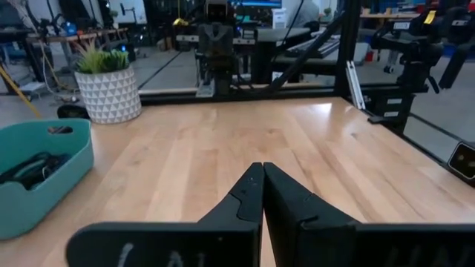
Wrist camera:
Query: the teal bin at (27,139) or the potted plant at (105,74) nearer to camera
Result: The teal bin.
